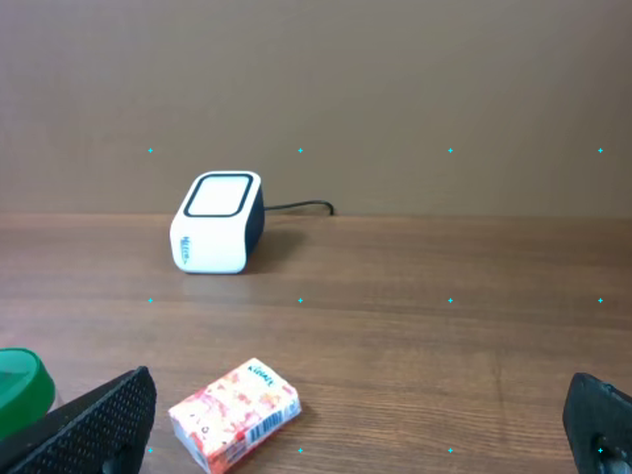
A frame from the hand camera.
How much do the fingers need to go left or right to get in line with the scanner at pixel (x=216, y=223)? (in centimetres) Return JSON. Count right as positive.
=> {"right_cm": -16.5}
